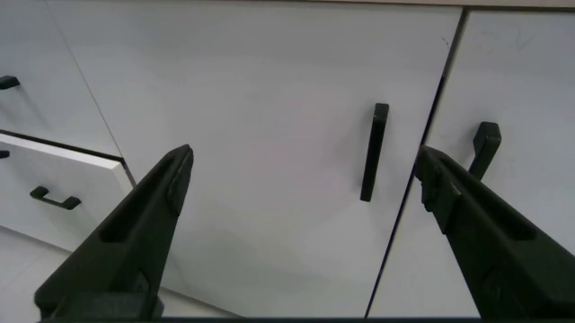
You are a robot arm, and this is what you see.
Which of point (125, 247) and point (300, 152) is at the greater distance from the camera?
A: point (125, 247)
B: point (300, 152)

B

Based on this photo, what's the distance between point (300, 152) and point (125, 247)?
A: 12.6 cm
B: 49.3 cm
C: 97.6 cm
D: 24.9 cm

D

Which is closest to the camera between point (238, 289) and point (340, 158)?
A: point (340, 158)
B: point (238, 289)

A

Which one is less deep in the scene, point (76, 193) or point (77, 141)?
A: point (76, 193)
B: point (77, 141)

B

